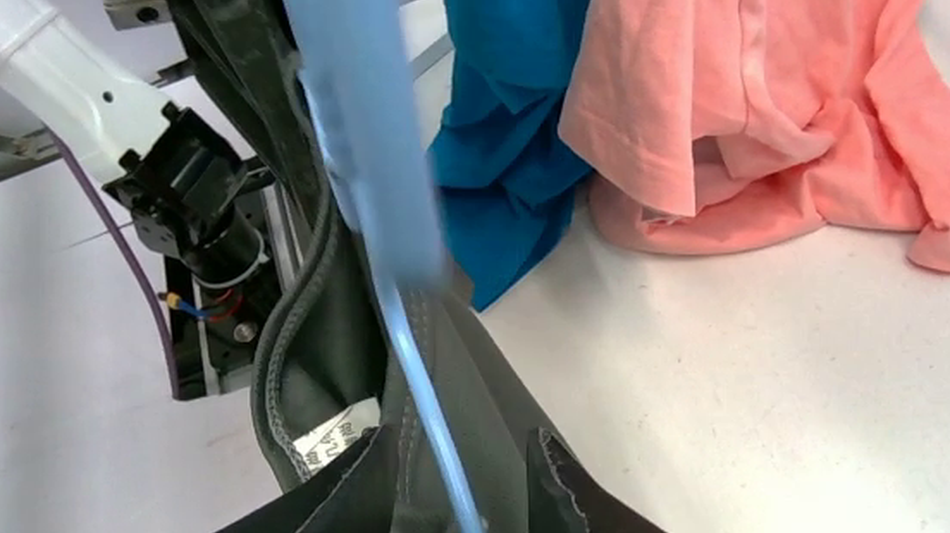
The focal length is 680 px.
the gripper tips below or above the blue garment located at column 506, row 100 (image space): below
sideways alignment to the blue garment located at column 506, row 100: 0.6in right
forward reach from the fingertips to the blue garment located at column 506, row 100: 11.9in
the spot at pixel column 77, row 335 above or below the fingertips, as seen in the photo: above
